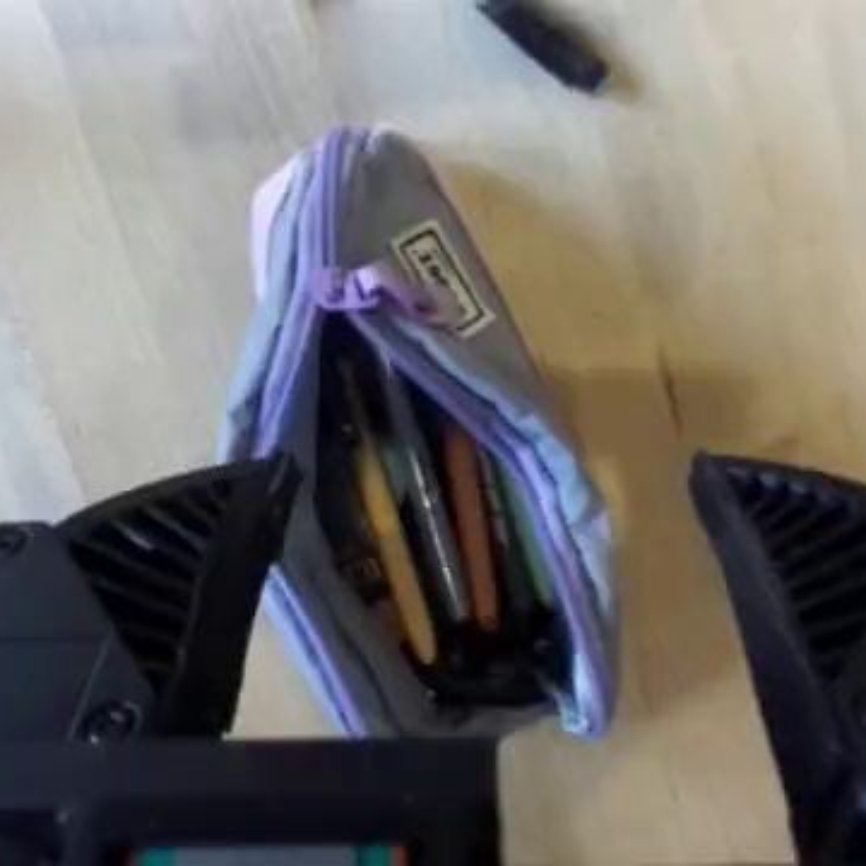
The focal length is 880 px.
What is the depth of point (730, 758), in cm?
36.6
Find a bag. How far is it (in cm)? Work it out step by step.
Position in the image: (472, 672)
Endpoints: (256, 195), (516, 724)
Size in pixels = √((516 - 256)² + (724 - 195)²) = 589 px
True size ≈ 21.5 cm
Distance from the camera = focal length · true size / size in pixels = 880 · 21.5 / 589 = 32.1 cm
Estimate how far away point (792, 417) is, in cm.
35.8
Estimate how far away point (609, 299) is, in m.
0.348
